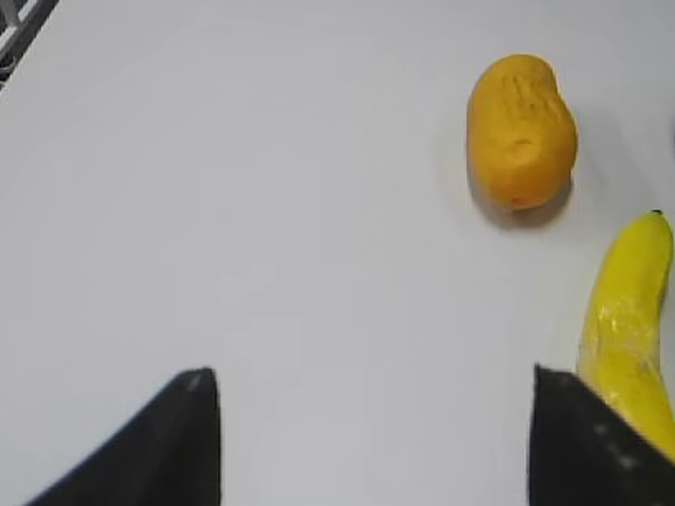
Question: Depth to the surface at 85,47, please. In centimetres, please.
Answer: Around 60.8 cm

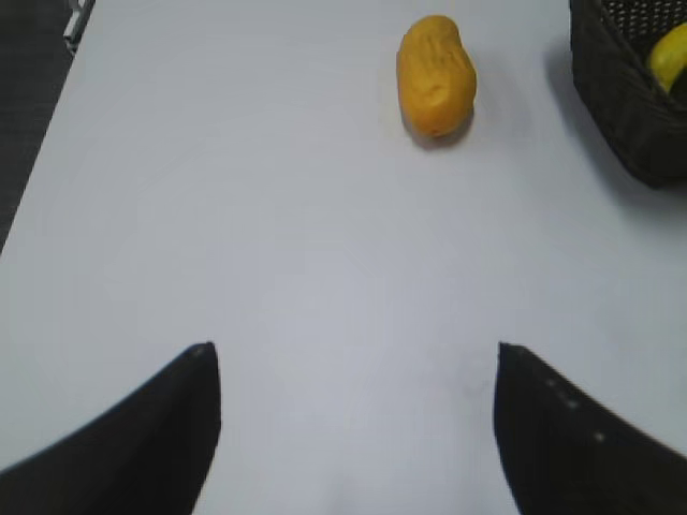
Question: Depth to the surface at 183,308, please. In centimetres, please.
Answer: Around 39.7 cm

